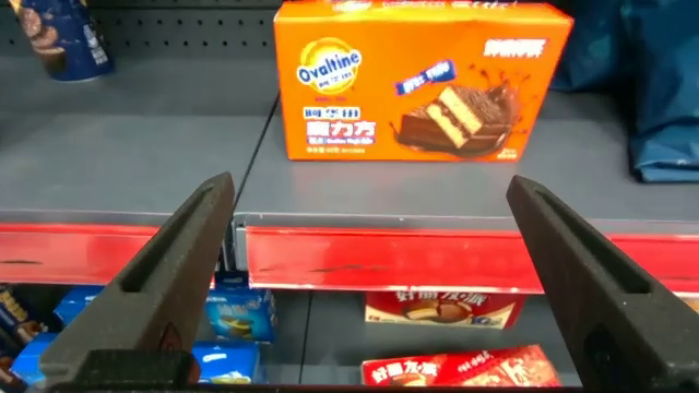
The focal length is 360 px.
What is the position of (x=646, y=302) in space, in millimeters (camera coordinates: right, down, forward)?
(62, 22, 73)

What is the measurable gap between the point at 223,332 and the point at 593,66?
614 mm

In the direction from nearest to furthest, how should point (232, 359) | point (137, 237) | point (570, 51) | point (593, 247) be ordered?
point (593, 247) < point (137, 237) < point (570, 51) < point (232, 359)

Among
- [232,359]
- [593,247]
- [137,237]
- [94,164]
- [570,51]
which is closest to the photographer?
[593,247]

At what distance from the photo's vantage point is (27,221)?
0.233m

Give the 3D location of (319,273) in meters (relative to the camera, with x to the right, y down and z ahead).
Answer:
(-0.020, 0.052, 0.237)

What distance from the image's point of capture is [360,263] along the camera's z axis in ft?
0.771

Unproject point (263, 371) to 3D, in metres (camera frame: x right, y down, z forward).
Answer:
(-0.121, 0.251, 0.505)

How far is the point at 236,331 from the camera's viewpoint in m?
0.566

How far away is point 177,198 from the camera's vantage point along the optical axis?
0.810 feet

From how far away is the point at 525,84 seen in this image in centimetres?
24.5

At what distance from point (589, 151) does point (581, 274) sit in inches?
10.49

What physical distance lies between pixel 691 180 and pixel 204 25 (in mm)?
501

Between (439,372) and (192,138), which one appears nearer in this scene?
(192,138)

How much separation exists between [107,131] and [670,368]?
1.250 feet

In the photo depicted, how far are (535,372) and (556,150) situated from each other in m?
0.321

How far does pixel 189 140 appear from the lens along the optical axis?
1.003ft

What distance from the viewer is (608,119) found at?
0.343m

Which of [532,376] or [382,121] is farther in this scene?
[532,376]

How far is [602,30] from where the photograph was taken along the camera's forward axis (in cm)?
35.8

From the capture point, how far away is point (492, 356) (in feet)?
1.562

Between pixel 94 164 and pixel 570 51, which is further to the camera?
pixel 570 51

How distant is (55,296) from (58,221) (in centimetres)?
45.1
